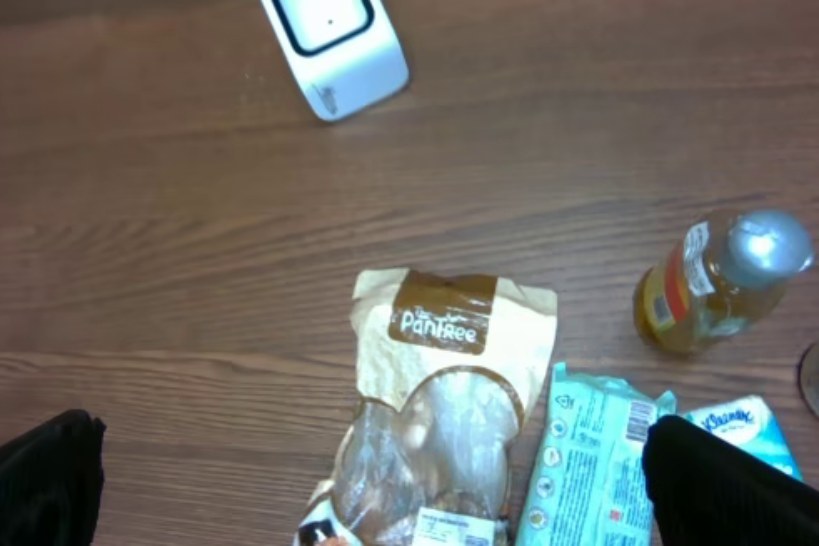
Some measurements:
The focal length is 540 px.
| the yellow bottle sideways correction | right by 6.1 inches |
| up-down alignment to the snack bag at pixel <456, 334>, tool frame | down by 5.7 inches |
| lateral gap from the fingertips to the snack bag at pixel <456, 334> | right by 1.8 inches |
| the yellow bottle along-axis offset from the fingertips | 6.0 inches |
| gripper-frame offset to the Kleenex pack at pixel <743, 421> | right by 8.4 inches; down by 6.3 inches; forward by 7.1 inches |
